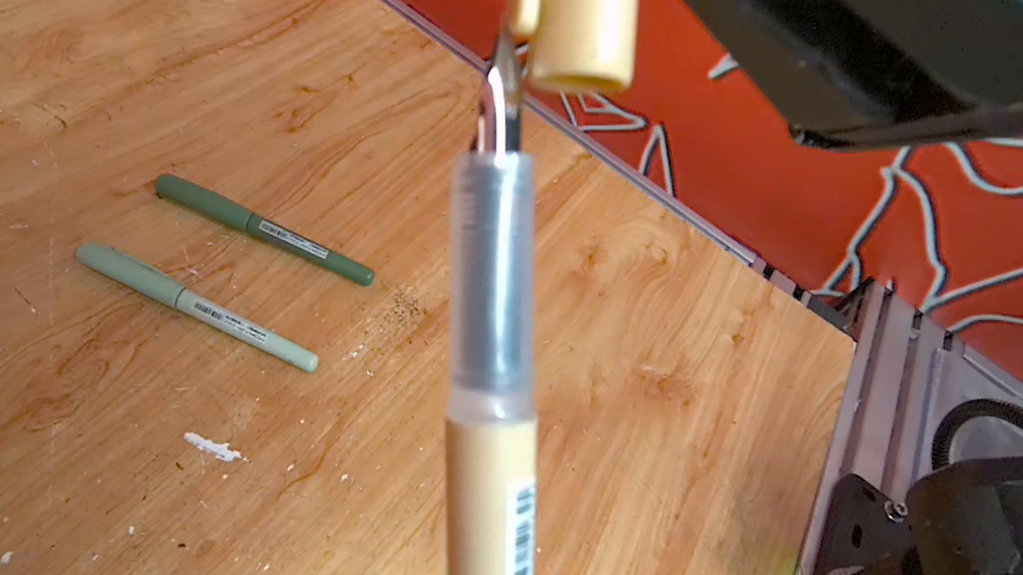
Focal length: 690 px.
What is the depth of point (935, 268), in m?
0.573
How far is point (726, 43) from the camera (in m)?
0.111
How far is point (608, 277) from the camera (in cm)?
49.7
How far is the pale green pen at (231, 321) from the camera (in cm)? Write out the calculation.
Physical size ≈ 14.0 cm
Edge pixels: (80, 247), (317, 363)
Size in the image = √((317 - 80)² + (363 - 247)²) = 264 px
Depth = focal length · physical size / size in the image = 690 · 14.0 / 264 = 36.6 cm
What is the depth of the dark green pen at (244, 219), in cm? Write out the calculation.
Physical size ≈ 14.0 cm
Edge pixels: (157, 181), (374, 277)
Size in the image = √((374 - 157)² + (277 - 181)²) = 237 px
Depth = focal length · physical size / size in the image = 690 · 14.0 / 237 = 40.8 cm
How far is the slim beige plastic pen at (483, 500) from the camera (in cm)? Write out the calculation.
Physical size ≈ 1.1 cm
Edge pixels: (447, 500), (535, 500)
Size in the image = 535 - 447 = 88 px
Depth = focal length · physical size / size in the image = 690 · 1.1 / 88 = 8.6 cm
